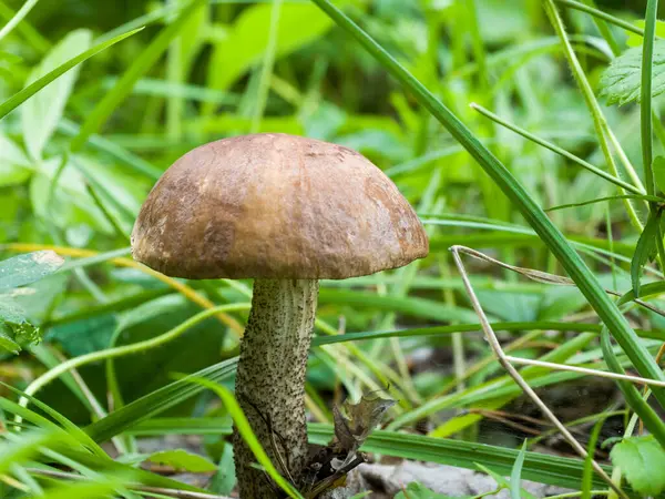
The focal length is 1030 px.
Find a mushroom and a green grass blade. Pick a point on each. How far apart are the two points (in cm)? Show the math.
Mushroom: pixel (282, 253), depth ≈ 24.9 cm
Green grass blade: pixel (468, 455), depth ≈ 28.1 cm
Gap across the image ≈ 7.4 cm
Depth gap = 28.1 − 24.9 = 3.2 cm
Distance = √(gap across the image² + depth gap²) = √(7.4² + 3.2²) = 8.1 cm
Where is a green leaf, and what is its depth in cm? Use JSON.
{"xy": [53, 94], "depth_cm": 44.3}
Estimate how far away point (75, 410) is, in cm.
36.6
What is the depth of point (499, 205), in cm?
48.7
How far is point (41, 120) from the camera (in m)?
0.44
